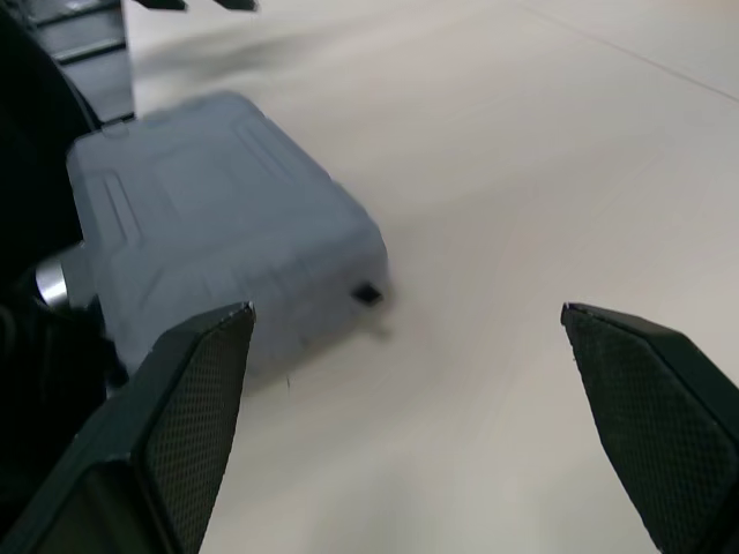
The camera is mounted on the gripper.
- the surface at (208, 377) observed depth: 2.9 inches
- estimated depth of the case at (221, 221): 8.0 inches
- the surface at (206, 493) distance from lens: 2.8 inches
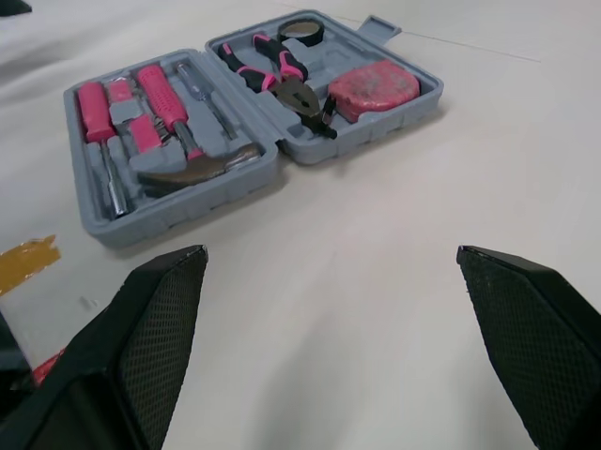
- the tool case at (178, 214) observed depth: 8.4 inches
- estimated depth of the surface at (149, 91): 11.5 inches
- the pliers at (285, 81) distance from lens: 11.1 inches
